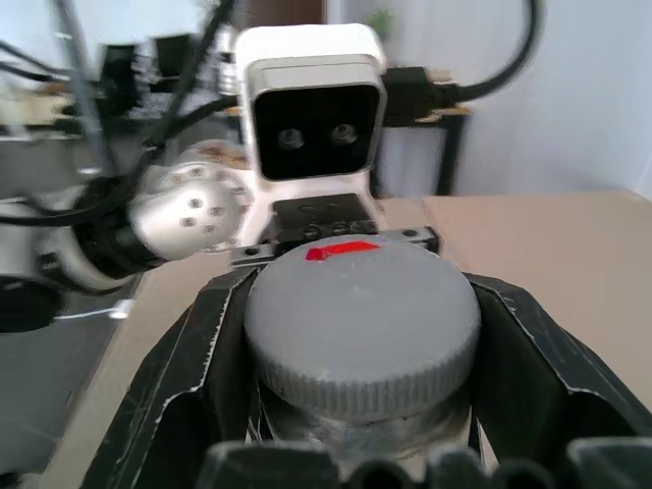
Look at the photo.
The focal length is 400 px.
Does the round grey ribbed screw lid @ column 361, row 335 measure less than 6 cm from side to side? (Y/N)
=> Y
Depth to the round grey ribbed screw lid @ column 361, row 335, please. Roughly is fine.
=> Approximately 3 in.
